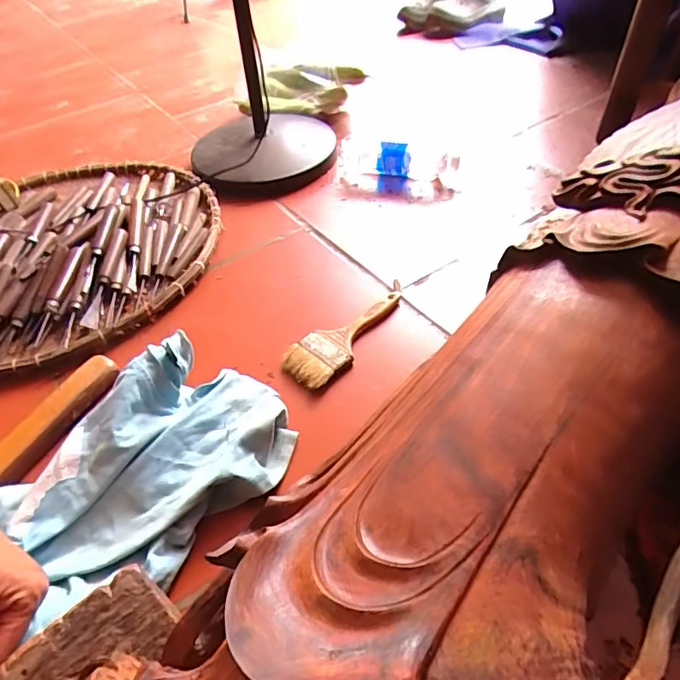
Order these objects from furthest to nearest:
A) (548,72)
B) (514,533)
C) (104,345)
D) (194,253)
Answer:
(548,72)
(194,253)
(104,345)
(514,533)

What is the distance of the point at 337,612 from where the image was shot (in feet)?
0.70

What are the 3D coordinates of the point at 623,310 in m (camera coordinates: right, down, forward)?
(0.175, -0.018, 0.304)

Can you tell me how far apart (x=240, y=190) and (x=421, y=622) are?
0.83 m

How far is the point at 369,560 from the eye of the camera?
23.1 centimetres

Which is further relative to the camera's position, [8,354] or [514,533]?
[8,354]

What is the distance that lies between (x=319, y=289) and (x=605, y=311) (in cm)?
43.7

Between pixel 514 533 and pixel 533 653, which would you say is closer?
pixel 533 653

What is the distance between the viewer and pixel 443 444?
0.887 ft

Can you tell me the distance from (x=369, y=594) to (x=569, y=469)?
0.400 ft

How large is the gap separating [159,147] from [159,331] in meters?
0.58

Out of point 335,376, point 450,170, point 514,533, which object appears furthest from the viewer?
point 450,170

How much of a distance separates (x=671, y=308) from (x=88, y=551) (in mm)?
478

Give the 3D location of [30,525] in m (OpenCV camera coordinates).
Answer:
(-0.266, 0.159, 0.424)

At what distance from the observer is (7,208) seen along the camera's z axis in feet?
2.89

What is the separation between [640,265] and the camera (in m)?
0.31

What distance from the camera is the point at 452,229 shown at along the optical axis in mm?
861

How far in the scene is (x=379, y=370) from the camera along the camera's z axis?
0.58 metres

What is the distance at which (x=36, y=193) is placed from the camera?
0.92 meters

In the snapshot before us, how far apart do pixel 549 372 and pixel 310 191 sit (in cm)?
67.2

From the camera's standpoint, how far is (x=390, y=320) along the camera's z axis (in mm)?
636

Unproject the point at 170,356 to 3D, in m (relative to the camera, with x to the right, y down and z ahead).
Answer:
(-0.172, 0.017, 0.502)

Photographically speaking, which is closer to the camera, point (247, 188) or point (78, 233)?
point (78, 233)
